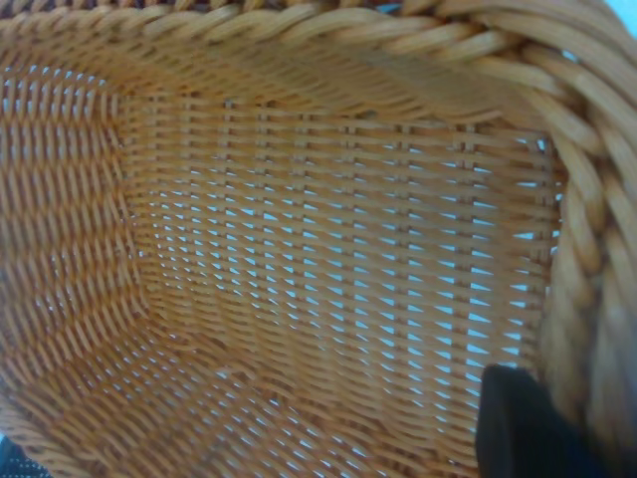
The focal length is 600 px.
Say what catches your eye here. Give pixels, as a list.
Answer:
- brown basket (299, 250)

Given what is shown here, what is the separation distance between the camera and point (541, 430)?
9.5cm

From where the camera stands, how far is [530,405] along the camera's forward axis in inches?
4.04
